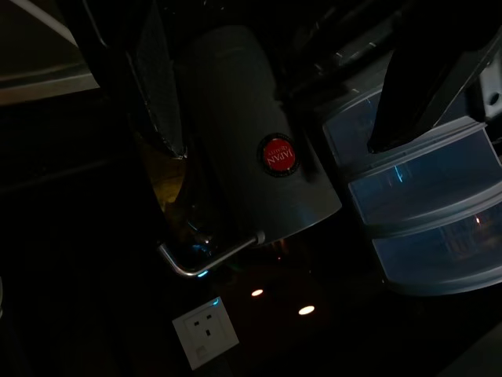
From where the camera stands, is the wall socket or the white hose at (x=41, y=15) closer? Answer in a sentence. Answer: Of the wall socket and the white hose at (x=41, y=15), the camera is closer to the white hose.
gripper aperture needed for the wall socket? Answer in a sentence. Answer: The real width of the wall socket is roughly 3.2 inches.
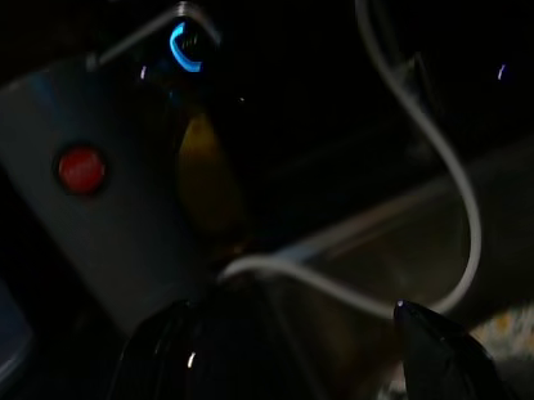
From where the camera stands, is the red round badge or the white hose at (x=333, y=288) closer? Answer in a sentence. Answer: Of the red round badge and the white hose at (x=333, y=288), the camera is closer to the red round badge.
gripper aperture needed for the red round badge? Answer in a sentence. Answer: The real width of the red round badge is roughly 1.5 inches.
